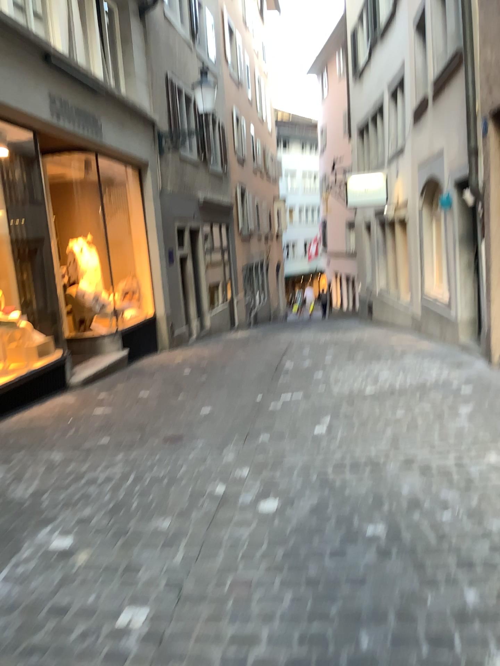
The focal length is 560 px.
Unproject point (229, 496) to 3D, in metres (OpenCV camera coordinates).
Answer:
(-0.12, 1.03, 3.34)

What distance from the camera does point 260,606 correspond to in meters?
2.22

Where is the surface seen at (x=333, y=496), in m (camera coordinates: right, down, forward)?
(0.49, 1.00, 3.22)

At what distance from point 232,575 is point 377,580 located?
63 cm

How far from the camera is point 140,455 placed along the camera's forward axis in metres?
4.10

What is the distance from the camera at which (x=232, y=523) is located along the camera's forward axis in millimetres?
2994

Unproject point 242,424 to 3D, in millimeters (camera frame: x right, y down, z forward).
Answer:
(-58, 854, 4812)

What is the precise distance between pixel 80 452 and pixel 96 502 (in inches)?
37.0

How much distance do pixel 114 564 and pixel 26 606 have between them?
1.40ft

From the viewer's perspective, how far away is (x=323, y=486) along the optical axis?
339 cm

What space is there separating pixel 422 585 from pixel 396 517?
0.63m

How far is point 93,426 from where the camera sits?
4805 mm

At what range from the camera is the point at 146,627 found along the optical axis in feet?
7.00

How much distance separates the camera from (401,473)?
3.49 meters

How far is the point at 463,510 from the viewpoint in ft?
9.55

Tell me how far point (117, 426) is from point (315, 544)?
2.56 metres

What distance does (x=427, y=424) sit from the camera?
176 inches
